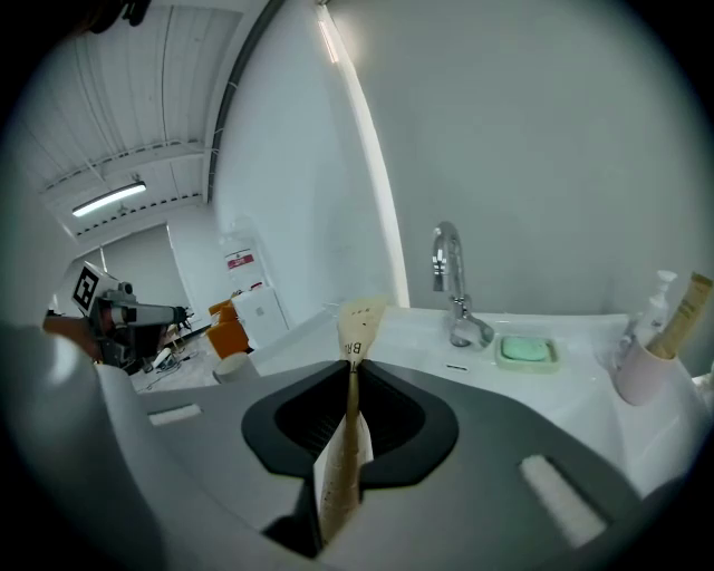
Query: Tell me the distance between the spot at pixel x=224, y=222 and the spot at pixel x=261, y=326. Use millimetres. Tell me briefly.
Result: About 1838 mm.
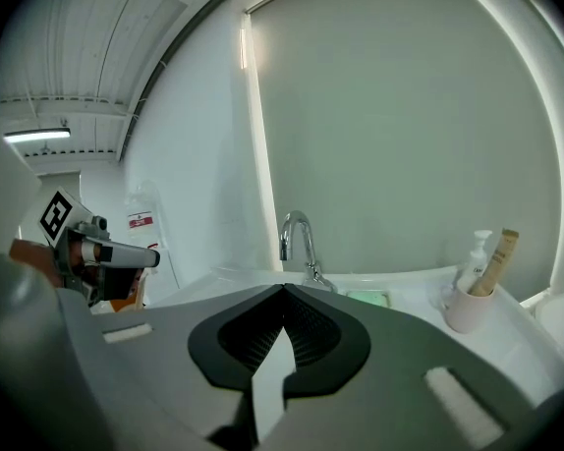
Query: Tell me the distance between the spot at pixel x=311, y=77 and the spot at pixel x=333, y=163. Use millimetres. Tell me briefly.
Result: About 398 mm.
